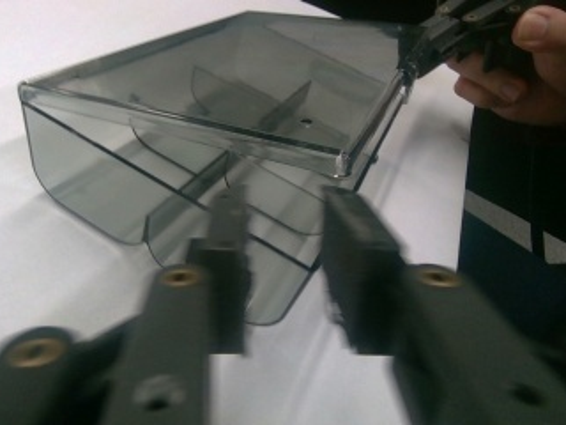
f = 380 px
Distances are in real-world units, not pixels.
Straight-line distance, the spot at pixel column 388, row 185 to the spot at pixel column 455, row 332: 0.202 m.
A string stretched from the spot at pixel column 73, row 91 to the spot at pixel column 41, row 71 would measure 0.121 m.
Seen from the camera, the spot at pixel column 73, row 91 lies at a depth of 0.143 m.
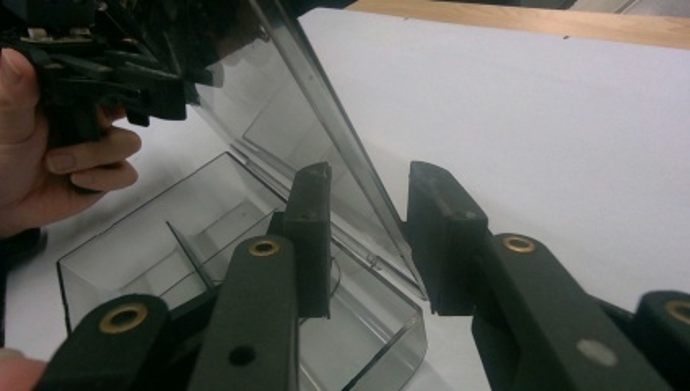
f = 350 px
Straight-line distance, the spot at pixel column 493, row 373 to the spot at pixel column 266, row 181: 0.167 m.
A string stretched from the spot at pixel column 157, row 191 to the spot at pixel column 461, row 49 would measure 0.325 m.
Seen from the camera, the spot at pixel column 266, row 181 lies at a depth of 0.212 m.
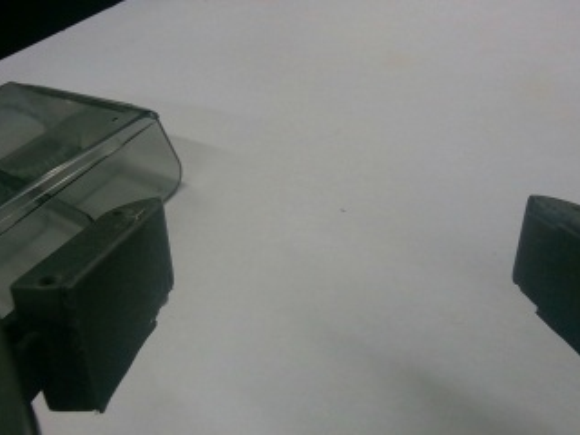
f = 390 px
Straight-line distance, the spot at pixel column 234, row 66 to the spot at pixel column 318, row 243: 0.241 m.
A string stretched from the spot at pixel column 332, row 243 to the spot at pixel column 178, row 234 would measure 0.086 m.
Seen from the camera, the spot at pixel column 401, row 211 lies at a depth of 0.192 m.
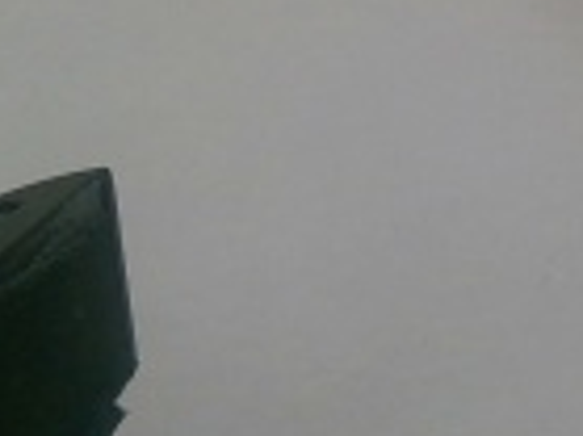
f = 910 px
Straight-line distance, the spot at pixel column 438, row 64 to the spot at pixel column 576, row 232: 0.077 m.
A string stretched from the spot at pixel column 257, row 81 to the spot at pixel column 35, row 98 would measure 0.054 m.
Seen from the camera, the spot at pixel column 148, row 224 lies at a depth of 0.198 m.
